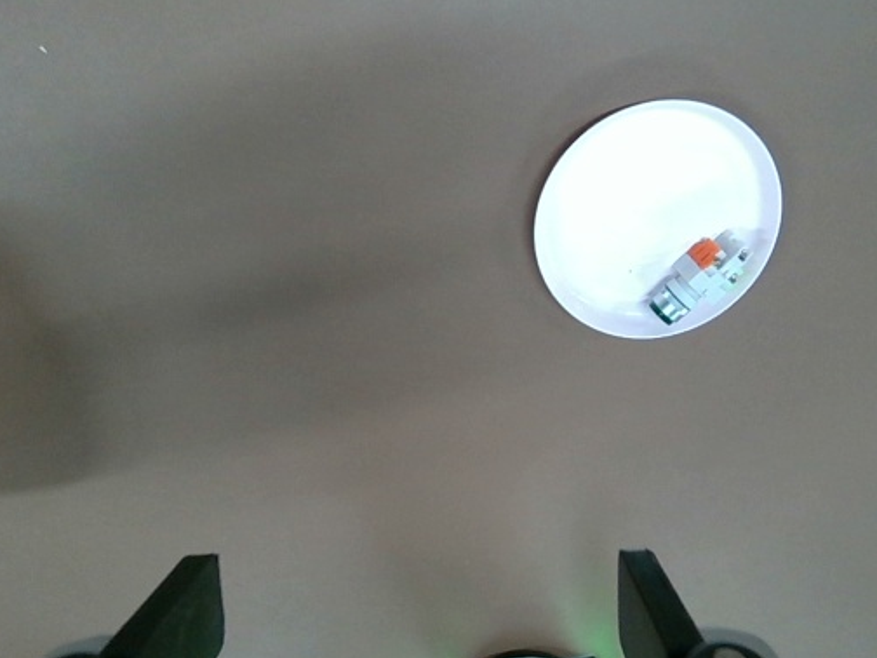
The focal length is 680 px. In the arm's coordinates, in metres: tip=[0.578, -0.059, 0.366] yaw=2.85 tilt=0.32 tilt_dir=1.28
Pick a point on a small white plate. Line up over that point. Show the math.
Small white plate: at (667, 173)
Where the gripper would land: (444, 187)
Gap right in the image ≈ 0.165 m
Gap up in the image ≈ 0.010 m
Image right, in the arm's axes = (cos(yaw), sin(yaw)) = (cos(2.85), sin(2.85)) = (-0.958, 0.287)
Image up, in the arm's axes = (-sin(yaw), cos(yaw)) = (-0.287, -0.958)
Move = gap right · image right + gap up · image up = 0.165 · (-0.958, 0.287) + 0.010 · (-0.287, -0.958) = (-0.161, 0.038) m
Goal = tip + move = (0.578, -0.059) + (-0.161, 0.038) = (0.417, -0.021) m
Length of the move = √((-0.161)² + 0.038²) = 0.165 m
Lined up to begin with (within 0.02 m)? 0.165 ≥ 0.02, so no
